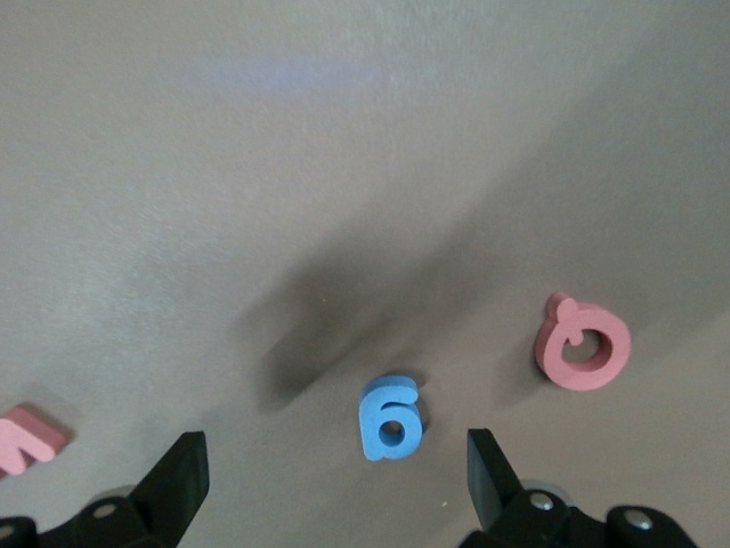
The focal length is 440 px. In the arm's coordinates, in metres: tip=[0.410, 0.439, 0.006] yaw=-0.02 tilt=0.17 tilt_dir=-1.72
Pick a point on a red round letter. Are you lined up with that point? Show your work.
Red round letter: pixel (582, 348)
Going straight down, the gripper lands at: (340, 415)
Gap right in the image ≈ 0.093 m
Gap up in the image ≈ 0.028 m
Image right, in the arm's axes = (cos(yaw), sin(yaw)) = (cos(-0.02), sin(-0.02)) = (1.000, -0.020)
Image up, in the arm's axes = (-sin(yaw), cos(yaw)) = (0.020, 1.000)
Move = gap right × image right + gap up × image up = 0.093 × (1.000, -0.020) + 0.028 × (0.020, 1.000) = (0.094, 0.026) m
Target = tip + move = (0.410, 0.439) + (0.094, 0.026) = (0.504, 0.465) m
Length of the move = √(0.094² + 0.026²) = 0.098 m
Lined up (within 0.02 m)? 0.098 ≥ 0.02, so no
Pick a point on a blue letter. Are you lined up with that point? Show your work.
Blue letter: pixel (391, 420)
Going straight down, the gripper lands at: (340, 415)
Gap right in the image ≈ 0.020 m
Gap up in the image ≈ -0.002 m
Image right, in the arm's axes = (cos(yaw), sin(yaw)) = (cos(-0.02), sin(-0.02)) = (1.000, -0.020)
Image up, in the arm's axes = (-sin(yaw), cos(yaw)) = (0.020, 1.000)
Move = gap right × image right + gap up × image up = 0.020 × (1.000, -0.020) + (-0.002) × (0.020, 1.000) = (0.020, -0.002) m
Target = tip + move = (0.410, 0.439) + (0.020, -0.002) = (0.430, 0.437) m
Length of the move = √(0.020² + (-0.002)²) = 0.02010 m
Lined up (within 0.02 m)? 0.02010 ≥ 0.02, so no
